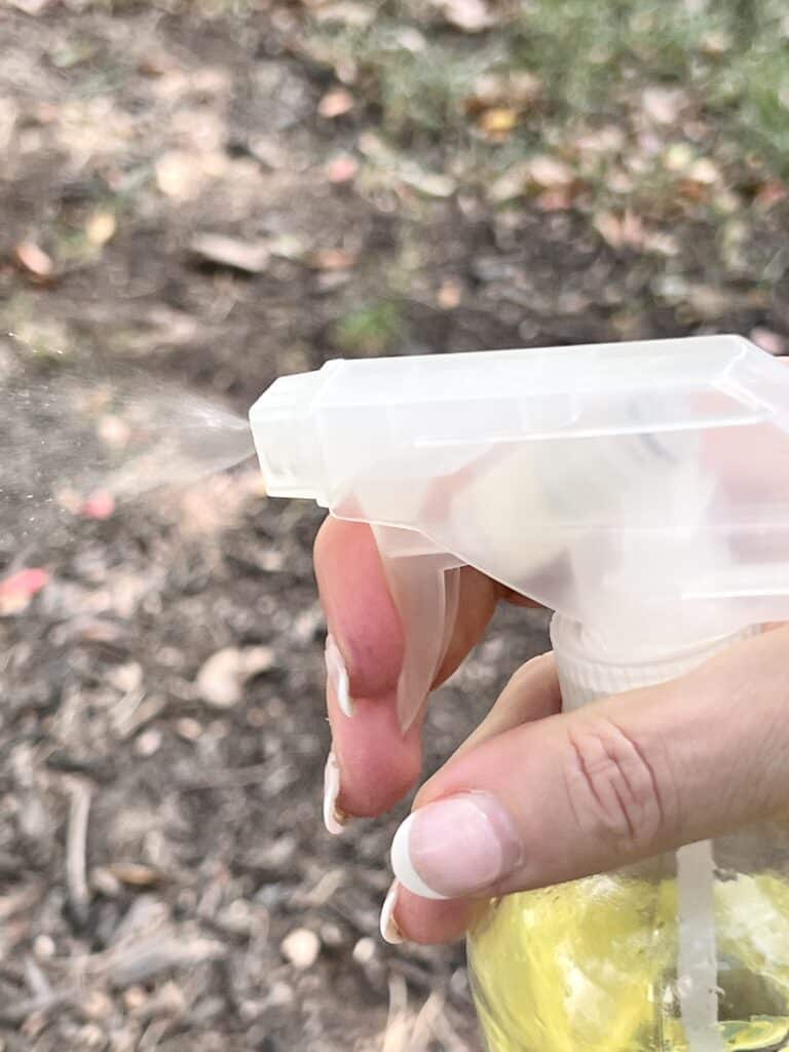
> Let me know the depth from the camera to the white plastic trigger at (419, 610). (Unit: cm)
27.1 centimeters
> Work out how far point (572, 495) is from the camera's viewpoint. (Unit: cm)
21.5 centimeters
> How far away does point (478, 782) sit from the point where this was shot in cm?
22.8 centimeters
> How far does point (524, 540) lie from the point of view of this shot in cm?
22.0 centimeters
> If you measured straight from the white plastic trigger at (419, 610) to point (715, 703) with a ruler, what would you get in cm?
6.1 centimeters
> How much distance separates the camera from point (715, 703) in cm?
22.1 centimeters
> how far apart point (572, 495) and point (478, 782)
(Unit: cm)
3.8 centimeters
